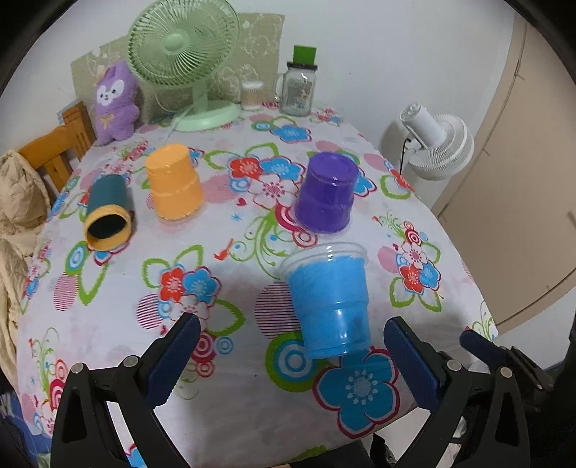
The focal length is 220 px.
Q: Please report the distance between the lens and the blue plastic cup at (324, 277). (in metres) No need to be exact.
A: That's 0.16m.
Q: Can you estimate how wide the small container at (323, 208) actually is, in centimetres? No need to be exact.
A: 6cm
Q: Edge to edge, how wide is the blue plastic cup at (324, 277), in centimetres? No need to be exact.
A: Best guess: 6cm.
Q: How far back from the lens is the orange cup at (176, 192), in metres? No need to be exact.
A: Somewhere near 0.22m.
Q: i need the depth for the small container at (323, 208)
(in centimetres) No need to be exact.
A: I'd estimate 23cm.
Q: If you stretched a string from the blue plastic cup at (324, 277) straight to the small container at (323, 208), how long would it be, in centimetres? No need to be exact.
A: Close to 10cm.
